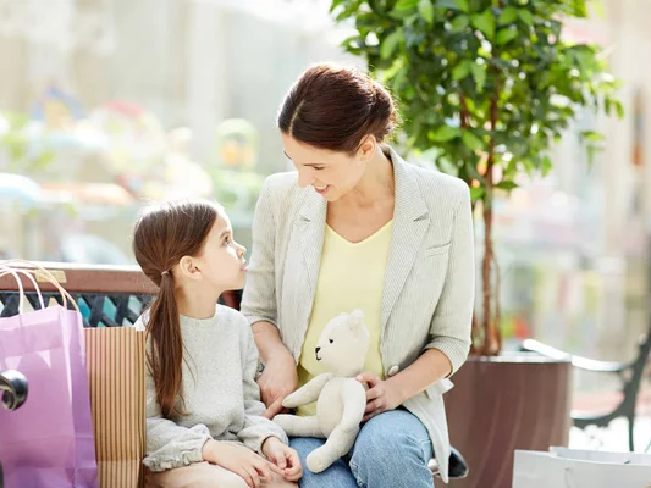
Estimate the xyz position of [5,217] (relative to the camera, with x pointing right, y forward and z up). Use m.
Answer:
(-2.49, 8.67, 0.20)

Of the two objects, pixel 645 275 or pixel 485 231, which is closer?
pixel 485 231

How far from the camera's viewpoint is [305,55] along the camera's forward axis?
1037cm

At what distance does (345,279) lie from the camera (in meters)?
2.58

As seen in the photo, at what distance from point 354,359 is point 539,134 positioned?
1.53 m

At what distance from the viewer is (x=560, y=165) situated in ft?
45.6

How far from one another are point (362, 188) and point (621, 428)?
529 cm

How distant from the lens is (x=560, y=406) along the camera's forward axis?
3.44 m

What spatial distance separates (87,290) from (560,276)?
9732mm

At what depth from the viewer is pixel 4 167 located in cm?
845

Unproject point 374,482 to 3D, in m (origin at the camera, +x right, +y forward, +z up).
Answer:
(0.10, 2.32, -0.50)

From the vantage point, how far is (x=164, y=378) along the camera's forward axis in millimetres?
2261

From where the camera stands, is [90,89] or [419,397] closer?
[419,397]

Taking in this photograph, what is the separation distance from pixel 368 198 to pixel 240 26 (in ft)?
26.1

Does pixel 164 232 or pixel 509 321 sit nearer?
pixel 164 232

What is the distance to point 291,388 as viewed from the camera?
250 cm

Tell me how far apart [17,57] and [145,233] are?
7619 millimetres

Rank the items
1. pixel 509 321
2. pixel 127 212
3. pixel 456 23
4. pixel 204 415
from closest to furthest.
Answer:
pixel 204 415, pixel 456 23, pixel 127 212, pixel 509 321

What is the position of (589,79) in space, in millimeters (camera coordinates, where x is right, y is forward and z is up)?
(855, 3580, 533)

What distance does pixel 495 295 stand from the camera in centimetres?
382

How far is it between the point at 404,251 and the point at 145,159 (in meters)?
6.19

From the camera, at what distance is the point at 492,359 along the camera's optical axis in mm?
3454

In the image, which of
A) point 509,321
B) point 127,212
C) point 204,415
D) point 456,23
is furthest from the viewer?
point 509,321
